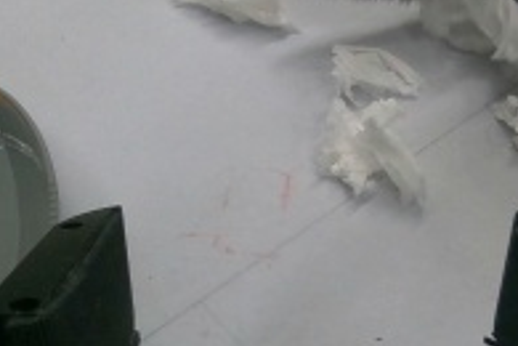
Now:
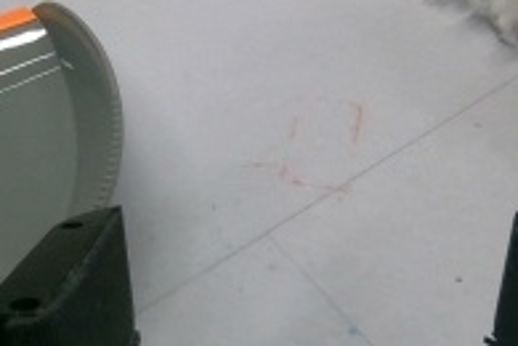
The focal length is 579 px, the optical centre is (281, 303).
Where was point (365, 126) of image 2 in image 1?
[293, 193]
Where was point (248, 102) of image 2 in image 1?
[184, 173]
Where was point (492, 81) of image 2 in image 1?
[412, 146]
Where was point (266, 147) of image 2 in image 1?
[201, 217]
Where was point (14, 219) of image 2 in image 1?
out of view
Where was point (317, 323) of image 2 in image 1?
out of view
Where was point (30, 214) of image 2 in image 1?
out of view
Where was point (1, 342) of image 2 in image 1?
on the gripper
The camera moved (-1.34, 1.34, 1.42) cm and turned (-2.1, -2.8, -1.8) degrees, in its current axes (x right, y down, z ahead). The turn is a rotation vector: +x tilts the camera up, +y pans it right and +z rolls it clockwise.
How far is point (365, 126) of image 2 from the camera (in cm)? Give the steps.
Match in image 1: (293, 193)
Lens distortion: small
Without the rotation = (293, 193) rotated by (2.1, 2.8, 1.8) degrees = (325, 171)
Shift in y = 171 - 126 = 45 px
Pixels from centre = 171 - 303 = -132 px
Depth = (focal length * move down - pixels from centre * move ahead) / shift = (579 * 1.34 - (-132) * 1.42) / 45 = (775.86 - (-187.44)) / 45 = 963.3 / 45 = 21.4 cm
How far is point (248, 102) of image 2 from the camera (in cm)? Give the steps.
Match in image 1: (184, 173)
Lens distortion: small
Without the rotation = (184, 173) rotated by (2.1, 2.8, 1.8) degrees = (217, 149)
Shift in y = 149 - 102 = 47 px
Pixels from centre = 149 - 303 = -154 px
Depth = (focal length * move down - pixels from centre * move ahead) / shift = (579 * 1.34 - (-154) * 1.42) / 47 = (775.86 - (-218.68)) / 47 = 994.54 / 47 = 21.2 cm
